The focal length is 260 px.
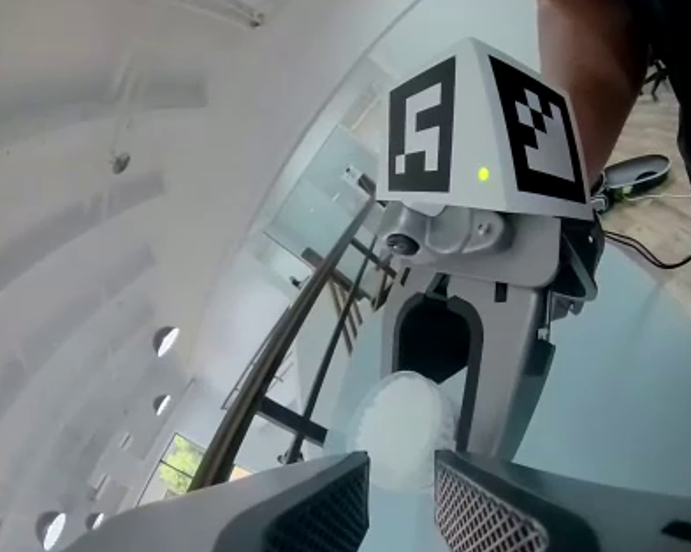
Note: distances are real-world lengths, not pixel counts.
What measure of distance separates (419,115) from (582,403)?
344 millimetres

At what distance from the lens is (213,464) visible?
592 mm

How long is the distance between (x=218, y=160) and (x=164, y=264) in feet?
7.08

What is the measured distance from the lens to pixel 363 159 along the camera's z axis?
508.1 cm

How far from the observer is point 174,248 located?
14.568ft

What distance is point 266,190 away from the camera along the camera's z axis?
3.92 m

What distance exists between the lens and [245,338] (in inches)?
213.67

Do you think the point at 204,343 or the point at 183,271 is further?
the point at 204,343

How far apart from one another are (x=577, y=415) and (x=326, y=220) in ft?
18.75

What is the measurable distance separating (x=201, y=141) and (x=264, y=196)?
48.49 inches

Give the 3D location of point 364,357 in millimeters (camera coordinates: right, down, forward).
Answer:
(60, 274, 864)

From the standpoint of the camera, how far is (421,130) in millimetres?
109

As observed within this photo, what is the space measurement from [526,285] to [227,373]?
22.486ft

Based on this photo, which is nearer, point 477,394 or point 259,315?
point 477,394

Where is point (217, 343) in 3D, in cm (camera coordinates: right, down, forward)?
(-279.3, 136.9, 550.8)

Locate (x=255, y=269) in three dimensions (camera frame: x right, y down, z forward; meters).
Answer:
(-1.569, -0.126, 4.719)

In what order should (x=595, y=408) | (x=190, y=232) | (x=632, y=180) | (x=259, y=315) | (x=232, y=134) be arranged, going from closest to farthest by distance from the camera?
(x=595, y=408), (x=632, y=180), (x=232, y=134), (x=190, y=232), (x=259, y=315)

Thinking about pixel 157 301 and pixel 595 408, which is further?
pixel 157 301

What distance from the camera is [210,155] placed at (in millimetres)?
3726

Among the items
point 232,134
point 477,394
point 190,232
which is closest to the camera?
point 477,394

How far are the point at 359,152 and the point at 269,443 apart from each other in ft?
23.70

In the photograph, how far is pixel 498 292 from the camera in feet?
0.35

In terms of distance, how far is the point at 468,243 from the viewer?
11.2 cm
